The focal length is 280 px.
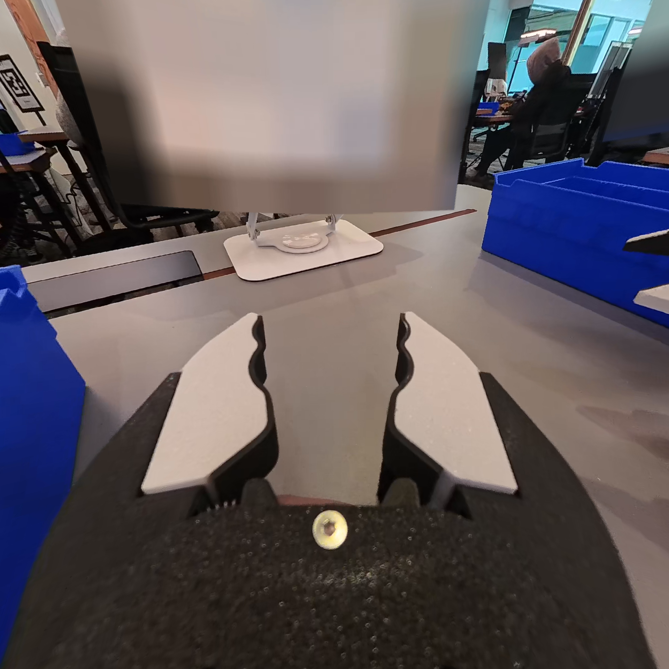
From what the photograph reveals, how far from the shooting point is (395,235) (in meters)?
0.480

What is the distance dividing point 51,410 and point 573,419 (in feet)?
1.161

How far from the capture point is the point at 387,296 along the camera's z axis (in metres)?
0.337

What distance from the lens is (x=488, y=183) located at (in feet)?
11.393

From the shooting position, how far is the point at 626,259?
0.944 ft

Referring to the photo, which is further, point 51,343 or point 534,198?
point 534,198

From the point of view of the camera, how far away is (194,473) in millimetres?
62

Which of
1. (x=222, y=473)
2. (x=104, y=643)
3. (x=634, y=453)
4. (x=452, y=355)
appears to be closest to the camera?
(x=104, y=643)

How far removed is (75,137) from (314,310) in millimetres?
1647

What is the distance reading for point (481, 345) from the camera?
26.9cm

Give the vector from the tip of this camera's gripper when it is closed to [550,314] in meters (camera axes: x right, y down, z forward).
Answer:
(0.237, -0.013, 0.163)

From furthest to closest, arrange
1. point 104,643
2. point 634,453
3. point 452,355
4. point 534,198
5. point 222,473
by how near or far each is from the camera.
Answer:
1. point 534,198
2. point 634,453
3. point 452,355
4. point 222,473
5. point 104,643

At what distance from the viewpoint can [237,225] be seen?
8.568 ft

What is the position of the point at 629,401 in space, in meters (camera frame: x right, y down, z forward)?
(0.229, 0.052, 0.218)

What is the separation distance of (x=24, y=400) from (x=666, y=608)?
0.334 metres

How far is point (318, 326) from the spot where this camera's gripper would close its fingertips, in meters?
0.153

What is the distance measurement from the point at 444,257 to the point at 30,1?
193.59 inches

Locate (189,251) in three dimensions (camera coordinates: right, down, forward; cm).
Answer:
(-23.0, -13.2, 44.4)

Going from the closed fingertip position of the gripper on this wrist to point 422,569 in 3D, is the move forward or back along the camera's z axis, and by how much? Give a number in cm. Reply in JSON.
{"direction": "back", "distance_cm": 9.9}

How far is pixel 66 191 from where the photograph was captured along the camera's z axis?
6.611 feet

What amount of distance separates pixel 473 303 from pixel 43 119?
12.134 ft

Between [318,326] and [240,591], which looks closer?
[240,591]

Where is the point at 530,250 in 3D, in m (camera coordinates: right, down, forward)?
(0.257, -0.110, 0.368)

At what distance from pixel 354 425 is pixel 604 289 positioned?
330mm

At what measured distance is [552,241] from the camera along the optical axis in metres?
0.341

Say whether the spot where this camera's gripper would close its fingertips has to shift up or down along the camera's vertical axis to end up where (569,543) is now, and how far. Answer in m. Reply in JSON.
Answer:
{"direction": "down", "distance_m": 0.047}
